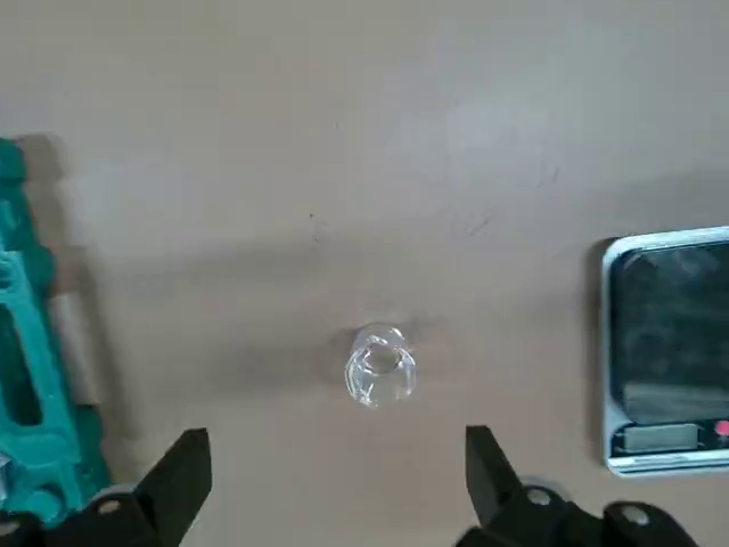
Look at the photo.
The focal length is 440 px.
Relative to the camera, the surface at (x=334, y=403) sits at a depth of 15in.
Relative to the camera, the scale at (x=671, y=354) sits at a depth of 13in.
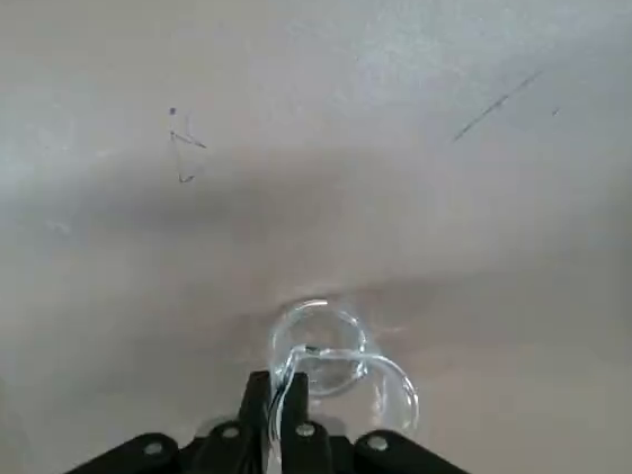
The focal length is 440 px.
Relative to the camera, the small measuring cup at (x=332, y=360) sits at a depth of 8in.
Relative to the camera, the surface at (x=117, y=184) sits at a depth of 7in.
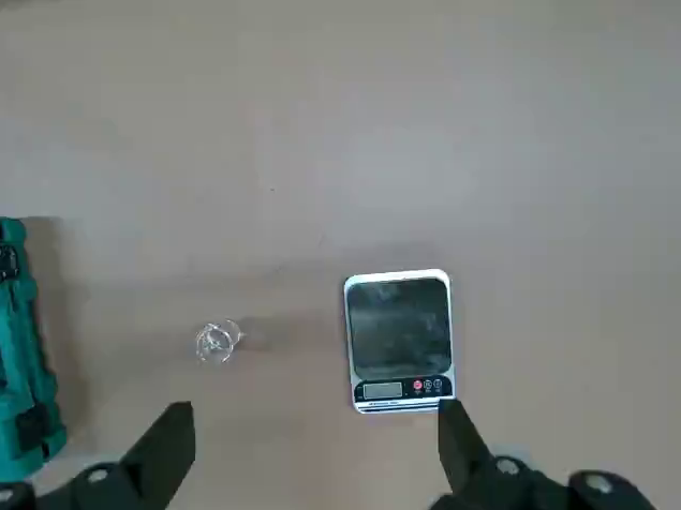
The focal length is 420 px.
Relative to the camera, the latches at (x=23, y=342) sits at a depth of 22in.
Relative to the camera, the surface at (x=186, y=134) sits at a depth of 23in.
